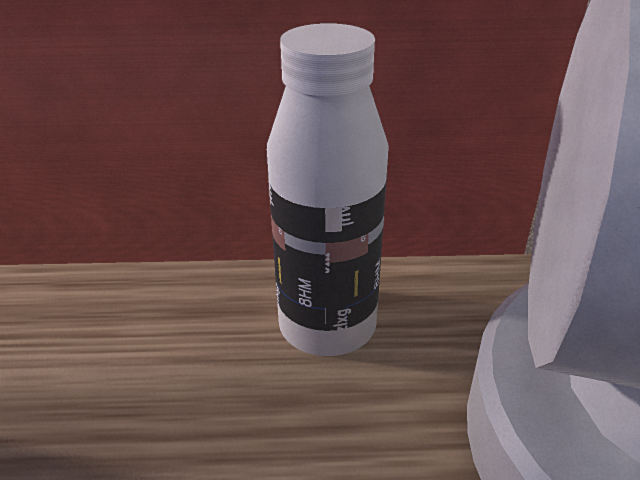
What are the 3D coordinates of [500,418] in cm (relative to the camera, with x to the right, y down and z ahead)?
(5.5, 5.5, 18.3)

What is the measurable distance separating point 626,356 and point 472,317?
0.138 meters

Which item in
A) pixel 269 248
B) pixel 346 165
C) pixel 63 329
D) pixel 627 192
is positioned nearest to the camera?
pixel 627 192

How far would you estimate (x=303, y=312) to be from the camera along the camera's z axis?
0.235m

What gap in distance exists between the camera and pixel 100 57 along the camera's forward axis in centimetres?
54.9

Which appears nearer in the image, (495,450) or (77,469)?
(495,450)

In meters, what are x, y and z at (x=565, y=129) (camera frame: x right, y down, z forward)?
(0.071, -0.032, 0.173)

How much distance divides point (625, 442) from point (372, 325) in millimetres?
107

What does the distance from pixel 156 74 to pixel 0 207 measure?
0.243 meters

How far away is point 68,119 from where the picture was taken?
23.06 inches

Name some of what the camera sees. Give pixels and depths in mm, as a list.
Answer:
- bottle [327,189]: 198 mm

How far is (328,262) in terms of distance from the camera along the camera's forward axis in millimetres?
217

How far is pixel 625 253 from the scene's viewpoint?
0.368ft

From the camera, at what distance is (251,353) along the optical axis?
0.817ft

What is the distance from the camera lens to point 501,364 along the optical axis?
0.649 feet

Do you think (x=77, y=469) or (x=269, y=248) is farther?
(x=269, y=248)

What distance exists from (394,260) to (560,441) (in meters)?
0.136

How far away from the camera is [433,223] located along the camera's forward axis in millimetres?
672
